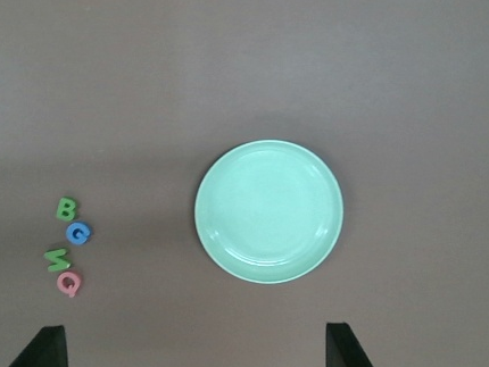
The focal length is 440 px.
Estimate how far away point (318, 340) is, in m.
0.643
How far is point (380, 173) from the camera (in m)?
0.607
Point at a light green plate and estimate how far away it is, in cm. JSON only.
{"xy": [270, 205], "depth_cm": 61.3}
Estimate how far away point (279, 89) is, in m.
0.594
